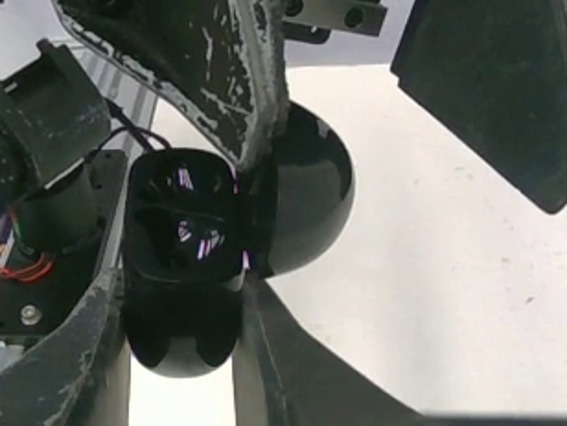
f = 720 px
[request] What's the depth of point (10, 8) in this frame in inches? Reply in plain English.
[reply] 16.7 inches from the camera.
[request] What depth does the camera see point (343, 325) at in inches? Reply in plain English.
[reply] Close to 18.1 inches.
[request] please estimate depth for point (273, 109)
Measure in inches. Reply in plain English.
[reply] Roughly 4.5 inches from the viewpoint.
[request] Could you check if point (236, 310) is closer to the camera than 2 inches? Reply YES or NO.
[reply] NO.
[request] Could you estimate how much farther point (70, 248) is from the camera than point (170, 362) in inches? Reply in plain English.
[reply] Just about 15.0 inches.
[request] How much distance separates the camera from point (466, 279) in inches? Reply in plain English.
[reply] It's about 19.1 inches away.
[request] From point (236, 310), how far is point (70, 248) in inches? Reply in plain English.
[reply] Somewhere around 16.1 inches.
